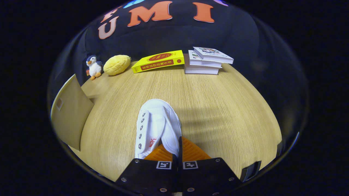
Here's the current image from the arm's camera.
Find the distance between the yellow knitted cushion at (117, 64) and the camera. 36.9 cm
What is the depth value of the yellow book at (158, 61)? 36.9 cm
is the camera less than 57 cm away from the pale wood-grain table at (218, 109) yes
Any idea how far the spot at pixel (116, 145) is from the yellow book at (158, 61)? 40.5 cm
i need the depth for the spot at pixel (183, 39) 49.5 cm
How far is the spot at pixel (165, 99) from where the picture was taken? 26.5 cm
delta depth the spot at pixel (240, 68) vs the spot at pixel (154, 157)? 50.9 cm
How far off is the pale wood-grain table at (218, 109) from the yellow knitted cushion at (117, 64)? 53.2 cm
